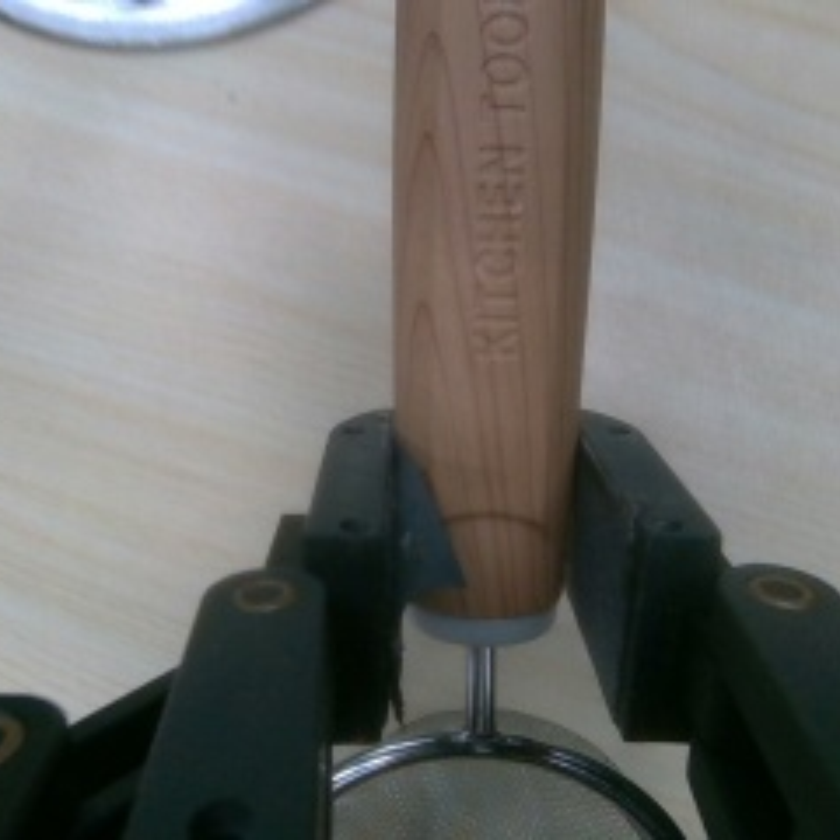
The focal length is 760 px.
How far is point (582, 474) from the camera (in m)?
0.093
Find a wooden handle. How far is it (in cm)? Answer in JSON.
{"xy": [498, 57], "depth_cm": 8.0}
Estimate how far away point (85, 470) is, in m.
0.162
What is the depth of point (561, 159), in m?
0.083
